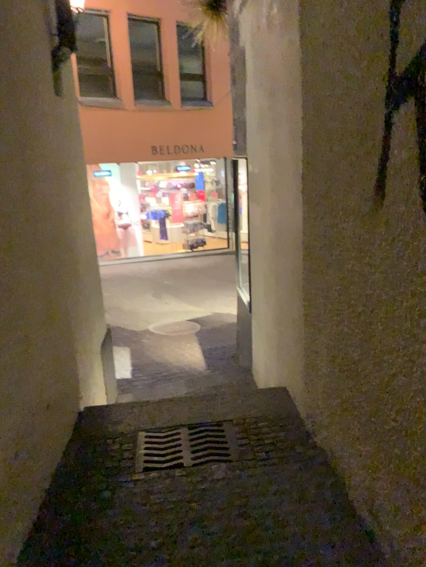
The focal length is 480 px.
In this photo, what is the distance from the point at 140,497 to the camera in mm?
2076

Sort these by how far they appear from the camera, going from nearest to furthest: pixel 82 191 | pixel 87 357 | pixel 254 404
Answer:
pixel 254 404
pixel 87 357
pixel 82 191

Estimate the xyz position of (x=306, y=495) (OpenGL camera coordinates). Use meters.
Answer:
(0.39, -0.90, -2.03)

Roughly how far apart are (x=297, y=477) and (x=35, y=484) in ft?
3.69

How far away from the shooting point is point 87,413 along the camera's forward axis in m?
2.84

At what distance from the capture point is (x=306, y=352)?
2.57 meters

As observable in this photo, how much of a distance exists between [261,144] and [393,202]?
2353 mm

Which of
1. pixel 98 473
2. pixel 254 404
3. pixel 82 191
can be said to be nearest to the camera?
pixel 98 473

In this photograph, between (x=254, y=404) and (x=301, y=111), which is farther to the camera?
(x=254, y=404)

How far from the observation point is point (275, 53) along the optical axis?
2627mm

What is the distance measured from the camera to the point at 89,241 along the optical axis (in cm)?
343

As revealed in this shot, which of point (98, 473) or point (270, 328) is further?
point (270, 328)

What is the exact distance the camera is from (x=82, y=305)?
307cm

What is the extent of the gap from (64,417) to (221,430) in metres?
0.83

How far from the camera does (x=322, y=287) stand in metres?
2.18

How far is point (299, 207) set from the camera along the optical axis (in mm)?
2566

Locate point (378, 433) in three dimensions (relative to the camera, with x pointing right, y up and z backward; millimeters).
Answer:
(554, -503, -1610)

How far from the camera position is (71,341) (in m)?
2.74

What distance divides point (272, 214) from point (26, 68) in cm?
164

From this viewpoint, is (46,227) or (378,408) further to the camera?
(46,227)

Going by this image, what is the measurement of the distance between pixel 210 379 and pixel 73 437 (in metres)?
2.15

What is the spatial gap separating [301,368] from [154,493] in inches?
42.2

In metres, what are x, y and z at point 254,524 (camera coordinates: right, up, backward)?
(0.16, -0.95, -1.89)
